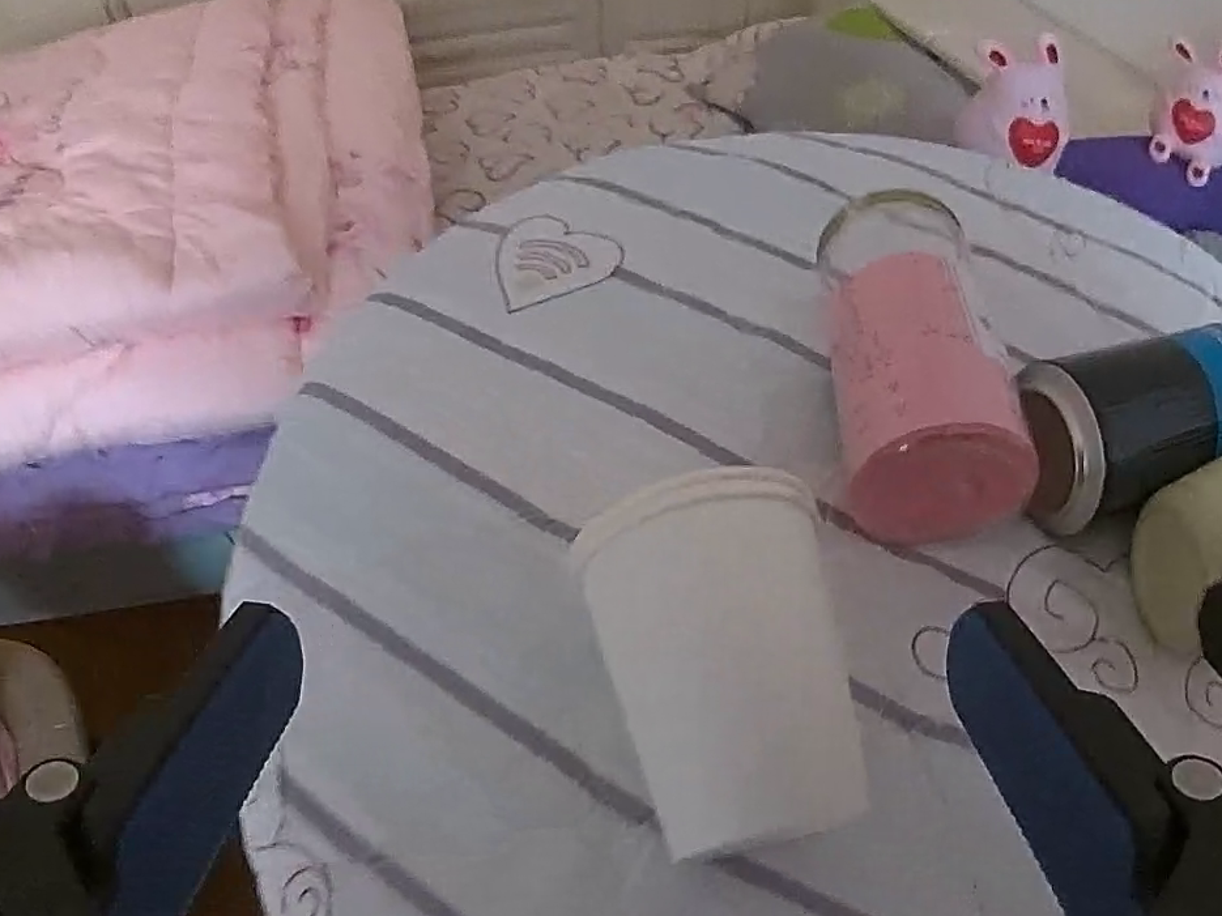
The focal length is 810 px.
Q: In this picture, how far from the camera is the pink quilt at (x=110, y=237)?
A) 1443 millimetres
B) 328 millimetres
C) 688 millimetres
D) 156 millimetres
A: C) 688 millimetres
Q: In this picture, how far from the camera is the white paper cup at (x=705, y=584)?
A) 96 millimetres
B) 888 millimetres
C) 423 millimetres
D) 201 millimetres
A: D) 201 millimetres
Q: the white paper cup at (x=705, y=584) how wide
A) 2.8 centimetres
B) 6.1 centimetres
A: B) 6.1 centimetres
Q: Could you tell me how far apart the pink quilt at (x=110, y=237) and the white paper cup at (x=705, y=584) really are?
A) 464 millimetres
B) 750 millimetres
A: B) 750 millimetres
